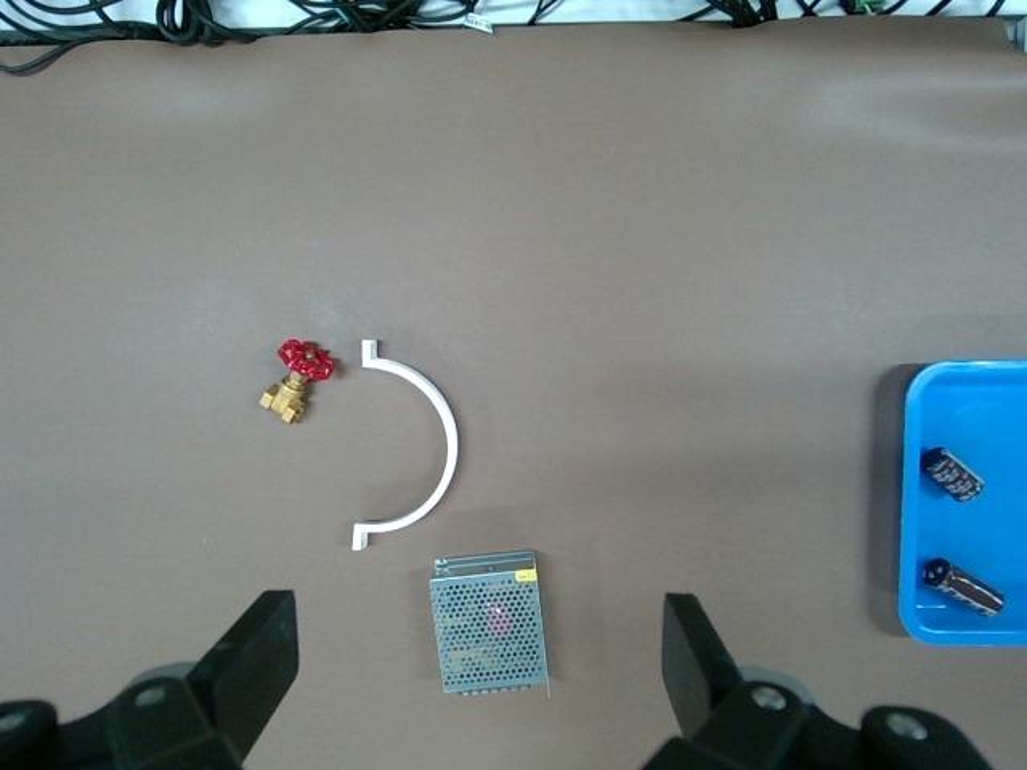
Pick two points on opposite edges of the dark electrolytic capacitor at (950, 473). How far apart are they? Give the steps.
True span: about 5.7 cm
Opposite edges: (926, 452), (974, 494)
Apparent span = sqrt((974 - 926)^2 + (494 - 452)^2) = 64 px
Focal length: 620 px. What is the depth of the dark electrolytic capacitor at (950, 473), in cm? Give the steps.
Depth = focal length * true span / apparent span = 620 * 5.7 / 64 = 55.2 cm
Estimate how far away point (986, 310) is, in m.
0.585
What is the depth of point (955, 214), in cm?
58.0
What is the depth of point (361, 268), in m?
0.588
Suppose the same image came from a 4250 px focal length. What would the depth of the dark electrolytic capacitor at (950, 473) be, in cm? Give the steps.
Depth = focal length * true span / apparent span = 4250 * 5.7 / 64 = 378.5 cm
